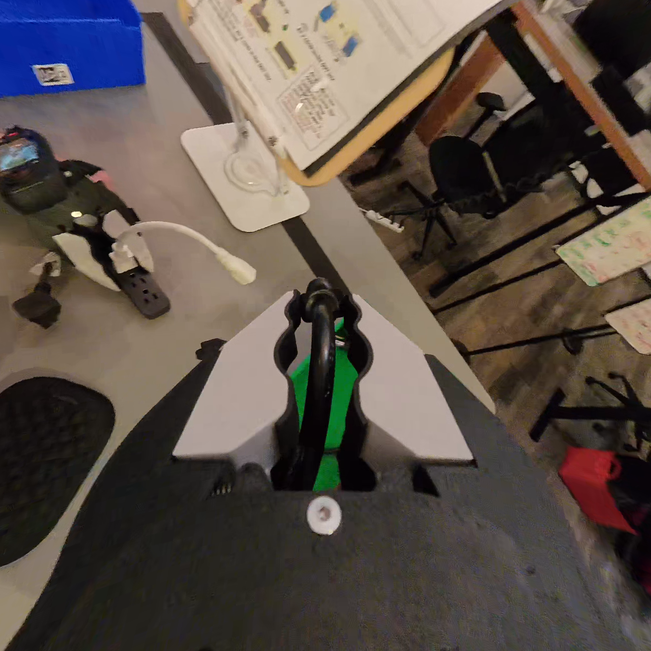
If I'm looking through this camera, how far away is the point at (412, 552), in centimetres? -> The camera is 4.6 centimetres from the point at (412, 552).
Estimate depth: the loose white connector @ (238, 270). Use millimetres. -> 377 millimetres or so.
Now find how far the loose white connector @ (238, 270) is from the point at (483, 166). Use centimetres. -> The distance is about 208.5 centimetres.
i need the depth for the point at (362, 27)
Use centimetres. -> Maybe 31.9 centimetres.
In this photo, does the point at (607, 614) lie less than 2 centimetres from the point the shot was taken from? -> no
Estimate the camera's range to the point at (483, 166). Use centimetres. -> I'd estimate 182.2 centimetres.
